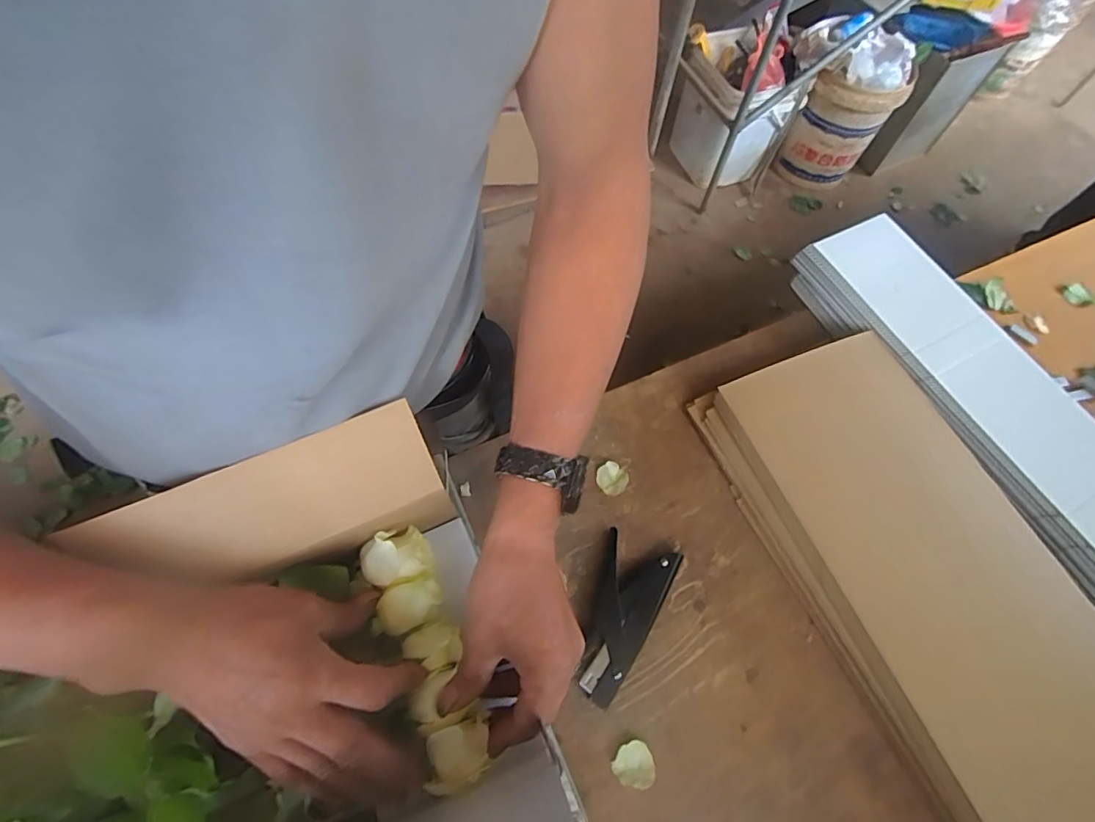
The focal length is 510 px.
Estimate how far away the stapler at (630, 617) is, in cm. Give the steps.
Opposite edges: (662, 546), (601, 709)
Actual span ≈ 16.4 cm
Apparent span = sqrt((662 - 601)^2 + (709 - 546)^2) = 174 px
Distance from the camera = focal length * actual span / apparent span = 510 * 16.4 / 174 = 48.1 cm
